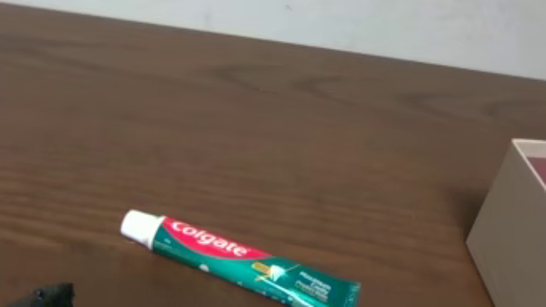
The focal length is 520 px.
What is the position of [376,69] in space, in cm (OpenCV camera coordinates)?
(11.9, -9.7, 58.2)

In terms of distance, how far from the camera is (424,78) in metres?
0.579

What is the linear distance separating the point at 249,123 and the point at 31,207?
0.185 meters

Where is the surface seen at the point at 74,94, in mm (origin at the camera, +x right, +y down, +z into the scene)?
(-170, -51, 456)

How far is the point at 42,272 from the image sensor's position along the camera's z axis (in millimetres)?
304

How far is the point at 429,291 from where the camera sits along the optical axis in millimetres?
324

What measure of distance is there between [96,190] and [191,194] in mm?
64

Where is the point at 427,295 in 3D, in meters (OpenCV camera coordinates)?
(0.097, 0.089, 0.322)

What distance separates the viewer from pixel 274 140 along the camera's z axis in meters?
0.439

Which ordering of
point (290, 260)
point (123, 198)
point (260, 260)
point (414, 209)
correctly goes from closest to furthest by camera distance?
point (260, 260) < point (290, 260) < point (123, 198) < point (414, 209)

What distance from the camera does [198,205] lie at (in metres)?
0.364

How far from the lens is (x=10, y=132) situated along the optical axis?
0.404 m

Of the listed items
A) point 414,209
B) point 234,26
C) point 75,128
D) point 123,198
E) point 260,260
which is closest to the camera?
point 260,260

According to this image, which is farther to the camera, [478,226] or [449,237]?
[449,237]

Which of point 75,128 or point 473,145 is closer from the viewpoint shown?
point 75,128

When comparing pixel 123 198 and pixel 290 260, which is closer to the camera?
pixel 290 260

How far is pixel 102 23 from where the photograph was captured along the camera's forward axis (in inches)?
22.81

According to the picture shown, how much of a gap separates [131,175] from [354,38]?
333mm

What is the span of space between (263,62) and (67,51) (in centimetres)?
19.4

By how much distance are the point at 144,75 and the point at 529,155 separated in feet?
1.140

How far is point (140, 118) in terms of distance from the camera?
0.440 metres

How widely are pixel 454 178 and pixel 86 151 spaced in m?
0.294

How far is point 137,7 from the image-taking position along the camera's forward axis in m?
0.585
